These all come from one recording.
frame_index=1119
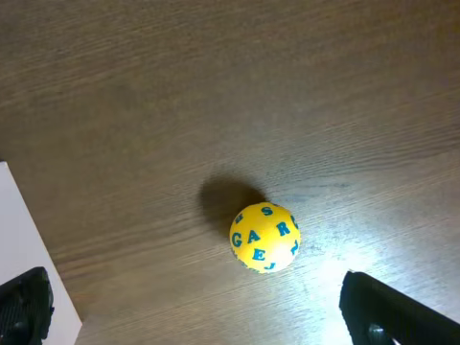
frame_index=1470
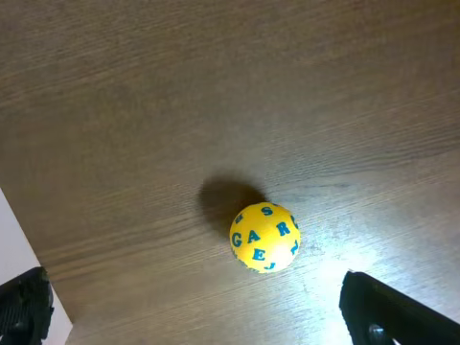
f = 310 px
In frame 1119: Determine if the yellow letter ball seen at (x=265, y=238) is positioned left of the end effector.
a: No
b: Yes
a
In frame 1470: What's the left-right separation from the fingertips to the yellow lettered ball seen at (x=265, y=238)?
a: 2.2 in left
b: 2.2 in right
b
